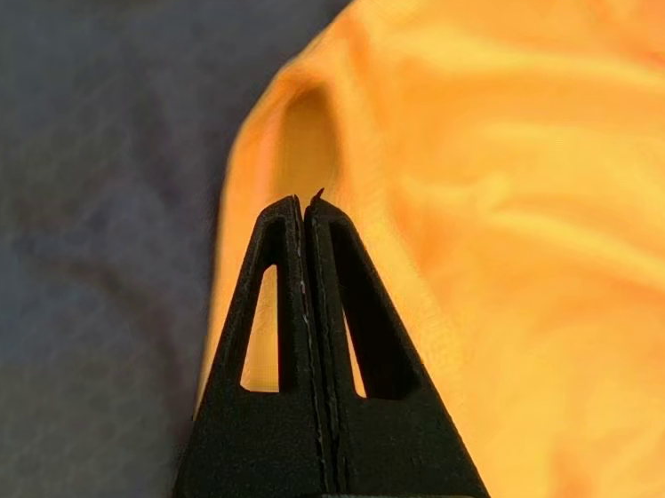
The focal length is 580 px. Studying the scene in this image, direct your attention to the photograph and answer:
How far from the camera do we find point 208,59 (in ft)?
0.514

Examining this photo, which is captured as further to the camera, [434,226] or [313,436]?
[434,226]

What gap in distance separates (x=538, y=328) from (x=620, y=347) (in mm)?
32

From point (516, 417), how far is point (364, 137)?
3.75 inches

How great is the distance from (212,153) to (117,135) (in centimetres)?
2.6

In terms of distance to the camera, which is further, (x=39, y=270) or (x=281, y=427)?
(x=39, y=270)

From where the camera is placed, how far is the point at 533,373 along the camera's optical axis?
0.600 feet

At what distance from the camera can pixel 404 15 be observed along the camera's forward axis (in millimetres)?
159

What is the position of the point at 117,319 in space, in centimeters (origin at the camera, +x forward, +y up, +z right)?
(14.7, -1.9, -5.7)

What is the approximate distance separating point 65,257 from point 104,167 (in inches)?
1.01

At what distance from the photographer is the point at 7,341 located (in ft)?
0.441

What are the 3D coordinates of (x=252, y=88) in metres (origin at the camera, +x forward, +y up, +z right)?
(0.162, 0.046, -0.023)

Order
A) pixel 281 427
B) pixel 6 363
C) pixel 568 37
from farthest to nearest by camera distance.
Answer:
pixel 568 37
pixel 6 363
pixel 281 427

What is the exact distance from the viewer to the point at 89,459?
14.6 cm

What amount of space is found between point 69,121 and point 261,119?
0.050 m

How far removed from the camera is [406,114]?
6.35 inches

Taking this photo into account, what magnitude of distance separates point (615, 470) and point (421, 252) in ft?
0.311

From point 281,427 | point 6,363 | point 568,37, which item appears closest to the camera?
point 281,427

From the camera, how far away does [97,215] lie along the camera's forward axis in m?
0.144

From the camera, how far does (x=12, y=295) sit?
135mm

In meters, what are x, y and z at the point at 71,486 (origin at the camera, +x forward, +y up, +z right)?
(0.144, -0.063, -0.068)

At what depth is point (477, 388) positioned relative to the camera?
174 millimetres
